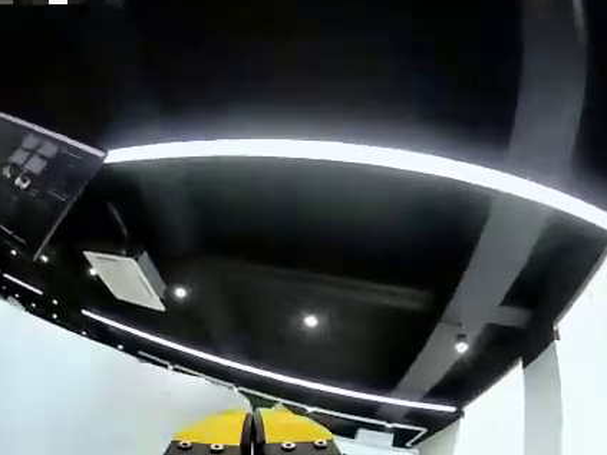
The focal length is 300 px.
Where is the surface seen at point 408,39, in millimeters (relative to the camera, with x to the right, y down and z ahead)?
(655, -1117, 1456)

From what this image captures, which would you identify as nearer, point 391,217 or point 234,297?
point 391,217

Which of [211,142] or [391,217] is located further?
[391,217]

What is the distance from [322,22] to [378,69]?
0.435m

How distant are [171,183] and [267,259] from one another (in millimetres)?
1137

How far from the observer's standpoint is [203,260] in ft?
9.984

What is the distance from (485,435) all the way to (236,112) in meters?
4.353

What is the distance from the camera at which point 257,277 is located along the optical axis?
3.014m

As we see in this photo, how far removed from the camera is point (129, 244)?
3094mm

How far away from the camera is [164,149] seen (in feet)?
6.117

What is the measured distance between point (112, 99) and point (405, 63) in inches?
88.07

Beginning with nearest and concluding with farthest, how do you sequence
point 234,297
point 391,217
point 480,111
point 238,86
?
1. point 480,111
2. point 238,86
3. point 391,217
4. point 234,297

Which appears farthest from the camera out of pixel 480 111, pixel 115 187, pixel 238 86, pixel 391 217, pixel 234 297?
pixel 234 297

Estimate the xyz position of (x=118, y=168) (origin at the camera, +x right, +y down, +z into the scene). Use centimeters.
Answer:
(-174.7, -63.9, 250.5)

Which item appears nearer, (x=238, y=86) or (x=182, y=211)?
(x=238, y=86)

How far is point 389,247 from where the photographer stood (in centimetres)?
242.6

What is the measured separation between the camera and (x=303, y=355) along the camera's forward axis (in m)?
3.736

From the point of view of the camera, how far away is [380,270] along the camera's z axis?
2597 millimetres

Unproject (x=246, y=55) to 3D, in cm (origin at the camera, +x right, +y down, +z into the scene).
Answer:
(-31.9, -114.9, 173.8)

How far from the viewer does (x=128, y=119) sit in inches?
84.86

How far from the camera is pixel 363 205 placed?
7.408ft

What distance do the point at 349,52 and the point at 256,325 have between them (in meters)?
3.108

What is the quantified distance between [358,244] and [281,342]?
1.904 m
